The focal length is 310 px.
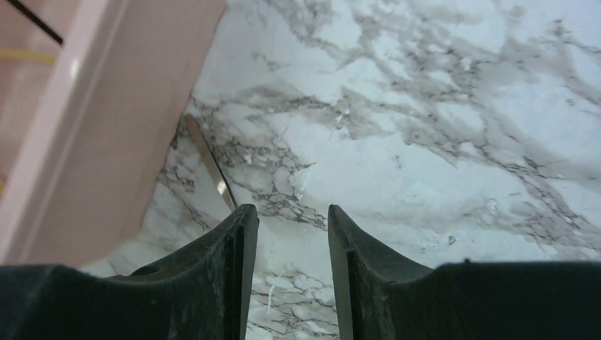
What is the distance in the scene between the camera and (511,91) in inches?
10.13

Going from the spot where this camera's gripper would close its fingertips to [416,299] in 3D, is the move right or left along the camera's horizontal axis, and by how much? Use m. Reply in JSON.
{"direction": "right", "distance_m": 0.021}

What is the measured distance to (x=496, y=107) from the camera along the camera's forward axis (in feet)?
0.845

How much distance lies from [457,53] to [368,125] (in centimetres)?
9.8

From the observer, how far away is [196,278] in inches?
2.69

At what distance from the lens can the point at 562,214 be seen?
24.9cm

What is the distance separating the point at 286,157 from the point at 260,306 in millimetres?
130

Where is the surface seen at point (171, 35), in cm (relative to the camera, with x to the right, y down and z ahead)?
(-8.6, -9.0, 20.1)

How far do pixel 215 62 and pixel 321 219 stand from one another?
17.0 cm

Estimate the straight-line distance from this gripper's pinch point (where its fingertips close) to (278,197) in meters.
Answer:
0.119

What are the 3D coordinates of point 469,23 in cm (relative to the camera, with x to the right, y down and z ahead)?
(14.5, -12.9, 26.3)

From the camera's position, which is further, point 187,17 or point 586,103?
point 586,103

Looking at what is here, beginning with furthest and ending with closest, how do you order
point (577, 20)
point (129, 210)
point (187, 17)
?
point (577, 20), point (129, 210), point (187, 17)

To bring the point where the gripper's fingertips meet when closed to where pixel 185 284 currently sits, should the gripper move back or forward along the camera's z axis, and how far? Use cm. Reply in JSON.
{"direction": "back", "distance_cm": 8.7}

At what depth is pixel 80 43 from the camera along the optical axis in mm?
131

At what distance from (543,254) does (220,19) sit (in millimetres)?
344

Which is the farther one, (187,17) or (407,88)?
(407,88)

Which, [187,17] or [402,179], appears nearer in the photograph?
[187,17]

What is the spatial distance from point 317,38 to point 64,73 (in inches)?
7.80

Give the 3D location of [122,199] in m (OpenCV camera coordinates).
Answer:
(-0.129, 0.020, 0.219)

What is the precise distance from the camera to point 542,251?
0.249 m

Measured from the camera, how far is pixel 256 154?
27.1cm

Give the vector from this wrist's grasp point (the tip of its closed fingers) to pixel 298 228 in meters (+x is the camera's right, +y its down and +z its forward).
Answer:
(0.002, 0.030, 0.116)

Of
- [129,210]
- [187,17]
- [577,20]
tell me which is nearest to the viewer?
[187,17]

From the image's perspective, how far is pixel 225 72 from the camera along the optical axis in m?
0.277

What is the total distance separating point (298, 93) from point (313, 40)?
0.050 metres

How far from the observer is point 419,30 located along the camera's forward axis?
0.872 feet
